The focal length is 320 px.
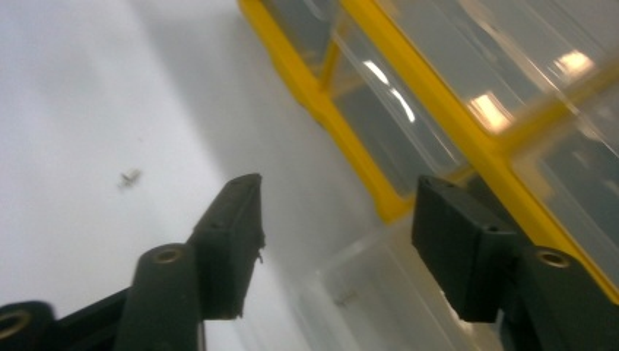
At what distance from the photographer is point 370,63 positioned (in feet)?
0.612

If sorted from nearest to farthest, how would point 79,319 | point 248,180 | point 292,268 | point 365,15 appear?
point 79,319 < point 248,180 < point 365,15 < point 292,268

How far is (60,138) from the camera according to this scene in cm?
23.5

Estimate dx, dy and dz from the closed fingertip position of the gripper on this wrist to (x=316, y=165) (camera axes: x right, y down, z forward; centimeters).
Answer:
(-0.3, -1.4, 15.2)

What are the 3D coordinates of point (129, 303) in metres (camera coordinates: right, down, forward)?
(-0.031, 0.022, 0.054)

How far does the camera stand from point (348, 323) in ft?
0.713

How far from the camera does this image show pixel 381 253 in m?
0.242

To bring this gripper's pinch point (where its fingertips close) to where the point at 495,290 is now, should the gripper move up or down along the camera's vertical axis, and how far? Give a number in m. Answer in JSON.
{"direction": "down", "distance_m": 0.020}

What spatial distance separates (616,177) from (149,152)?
0.883ft

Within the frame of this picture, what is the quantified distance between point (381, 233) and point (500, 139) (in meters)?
0.125

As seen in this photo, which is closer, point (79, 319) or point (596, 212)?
point (79, 319)

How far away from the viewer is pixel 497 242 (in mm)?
69

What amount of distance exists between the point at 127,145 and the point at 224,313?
0.214 metres

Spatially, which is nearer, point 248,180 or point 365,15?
point 248,180

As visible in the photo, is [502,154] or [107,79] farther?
[107,79]

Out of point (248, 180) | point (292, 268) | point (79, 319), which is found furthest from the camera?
point (292, 268)

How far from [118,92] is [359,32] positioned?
0.656ft

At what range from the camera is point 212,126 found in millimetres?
262

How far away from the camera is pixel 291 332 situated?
209 mm

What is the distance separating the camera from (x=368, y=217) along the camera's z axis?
254mm

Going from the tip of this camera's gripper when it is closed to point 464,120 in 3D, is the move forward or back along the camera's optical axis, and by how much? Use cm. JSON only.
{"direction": "forward", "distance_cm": 4.0}

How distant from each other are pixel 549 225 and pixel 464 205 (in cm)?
8.7

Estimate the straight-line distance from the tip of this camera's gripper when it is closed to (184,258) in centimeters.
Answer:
5.9

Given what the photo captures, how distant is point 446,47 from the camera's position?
0.513 feet

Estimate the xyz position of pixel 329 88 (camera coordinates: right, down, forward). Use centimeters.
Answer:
(1.6, -7.0, 25.5)

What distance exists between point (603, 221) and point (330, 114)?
0.180 metres

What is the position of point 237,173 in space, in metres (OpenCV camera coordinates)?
(-0.056, -0.002, 0.249)
